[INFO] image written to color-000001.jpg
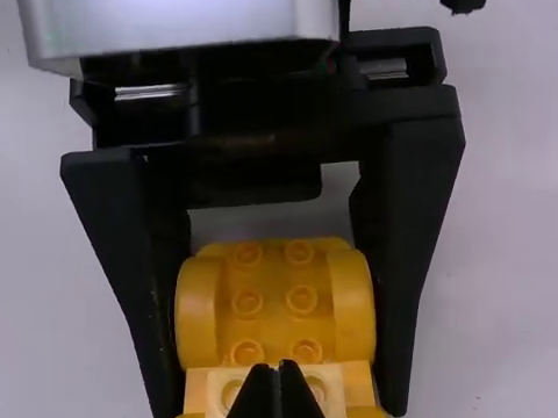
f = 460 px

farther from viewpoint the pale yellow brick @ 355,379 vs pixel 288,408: the pale yellow brick @ 355,379
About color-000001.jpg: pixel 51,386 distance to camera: 5.7 in
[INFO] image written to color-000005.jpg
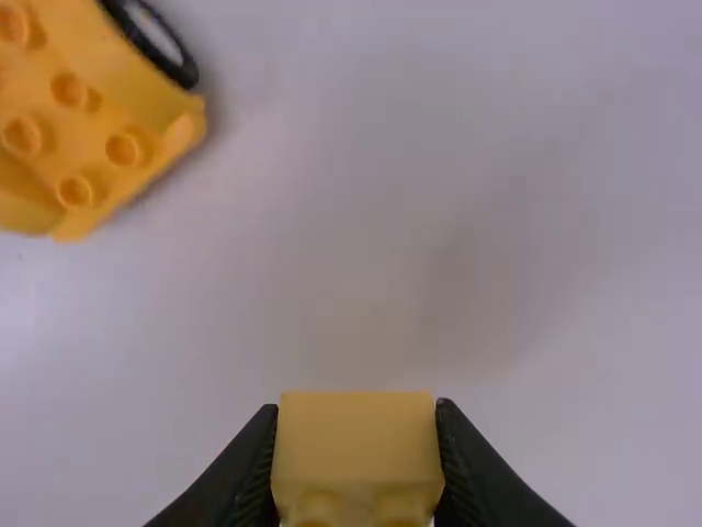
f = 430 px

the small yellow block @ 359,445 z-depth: 3.1 in
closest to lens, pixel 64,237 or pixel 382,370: pixel 64,237
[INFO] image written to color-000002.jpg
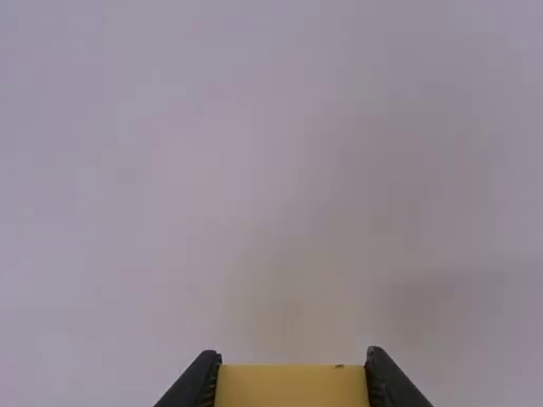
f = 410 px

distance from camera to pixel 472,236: 4.8 in
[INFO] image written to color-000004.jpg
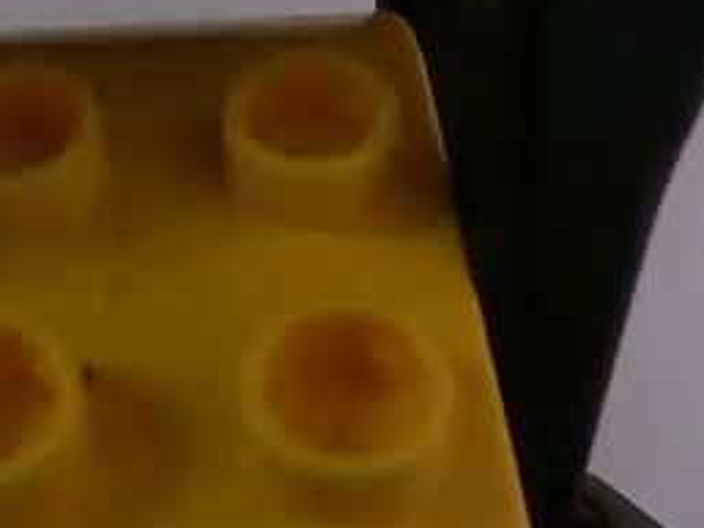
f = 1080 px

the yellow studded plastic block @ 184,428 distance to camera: 2.3 in
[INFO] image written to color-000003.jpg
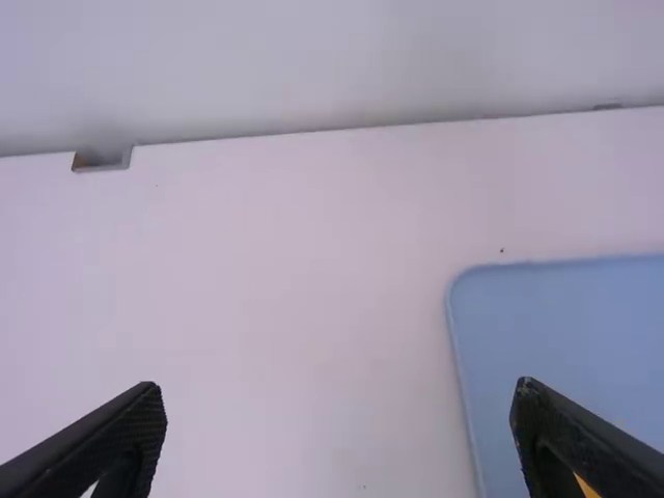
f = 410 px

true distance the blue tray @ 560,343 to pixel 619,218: 5.9 in
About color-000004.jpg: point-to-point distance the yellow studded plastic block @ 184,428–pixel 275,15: 4.2 in
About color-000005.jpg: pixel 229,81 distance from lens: 4.5 in
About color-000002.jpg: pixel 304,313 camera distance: 5.2 in
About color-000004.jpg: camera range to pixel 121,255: 2.5 in
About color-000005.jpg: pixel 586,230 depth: 5.0 in
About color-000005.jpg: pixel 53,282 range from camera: 5.3 in
